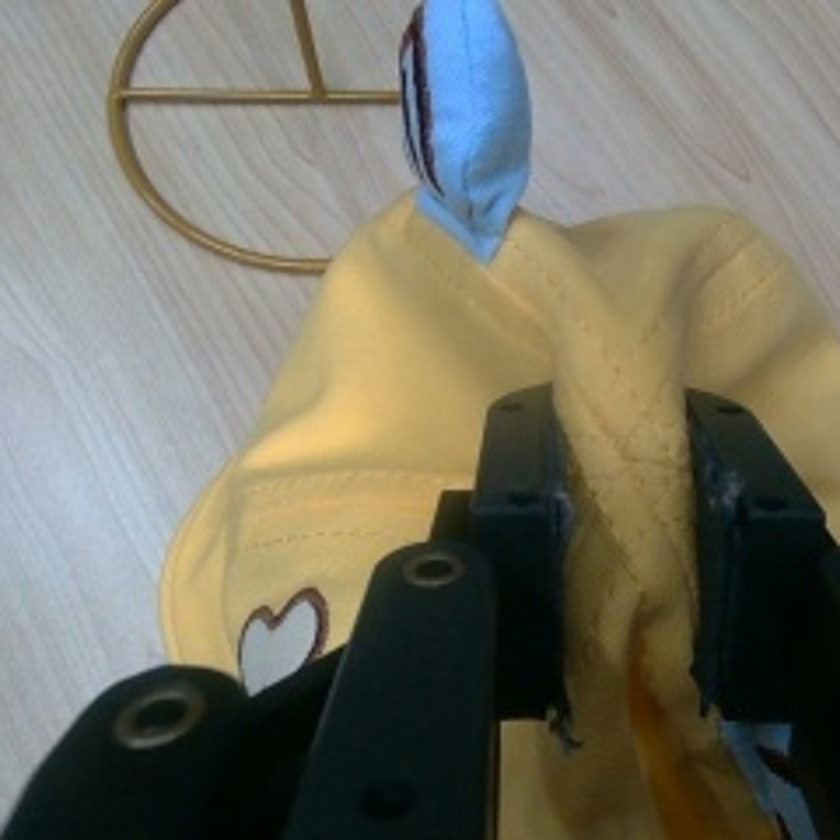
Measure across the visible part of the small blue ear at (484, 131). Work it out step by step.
Actual size ~ 2.0 cm
Edge pixels: (404, 131), (530, 131)
Size in pixels = 530 - 404 = 126 px
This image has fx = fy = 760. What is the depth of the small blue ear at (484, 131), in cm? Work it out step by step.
Depth = focal length * actual size / size in pixels = 760 * 2.0 / 126 = 12.1 cm
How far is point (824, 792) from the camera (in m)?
0.073
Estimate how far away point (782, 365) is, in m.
0.153
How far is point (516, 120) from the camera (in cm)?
11.9
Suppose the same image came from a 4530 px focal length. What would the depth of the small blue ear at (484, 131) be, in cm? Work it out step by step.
Depth = focal length * actual size / size in pixels = 4530 * 2.0 / 126 = 71.9 cm
